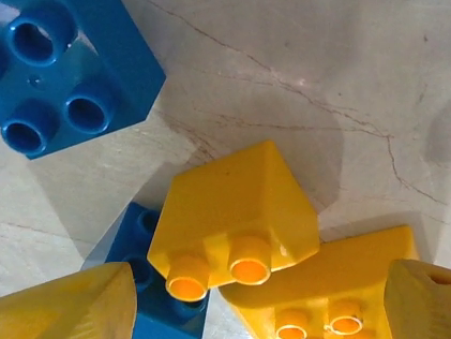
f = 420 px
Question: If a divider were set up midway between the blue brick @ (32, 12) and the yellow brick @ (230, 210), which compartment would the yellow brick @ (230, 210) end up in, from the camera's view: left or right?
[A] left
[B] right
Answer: B

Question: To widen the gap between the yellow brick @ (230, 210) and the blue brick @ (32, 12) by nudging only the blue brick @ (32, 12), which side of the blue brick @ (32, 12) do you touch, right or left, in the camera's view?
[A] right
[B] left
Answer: A

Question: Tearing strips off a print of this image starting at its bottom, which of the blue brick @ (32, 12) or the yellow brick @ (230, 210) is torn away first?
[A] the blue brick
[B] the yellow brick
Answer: B

